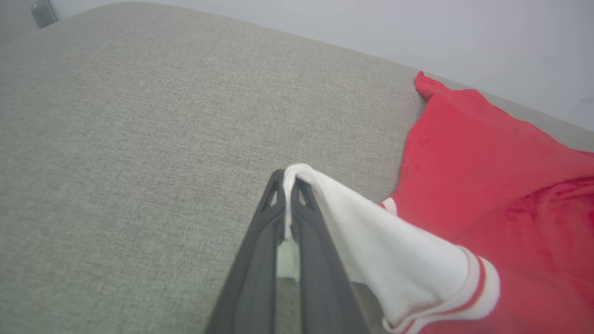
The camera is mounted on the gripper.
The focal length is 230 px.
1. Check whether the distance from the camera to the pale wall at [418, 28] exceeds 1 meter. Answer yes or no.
No
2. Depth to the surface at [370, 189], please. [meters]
0.180 meters
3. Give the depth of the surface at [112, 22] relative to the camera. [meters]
0.286 meters
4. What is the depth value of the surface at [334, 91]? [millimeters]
261 millimeters
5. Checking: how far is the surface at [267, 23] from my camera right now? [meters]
0.533 meters
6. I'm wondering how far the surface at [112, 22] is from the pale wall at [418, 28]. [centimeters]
57.8 centimeters
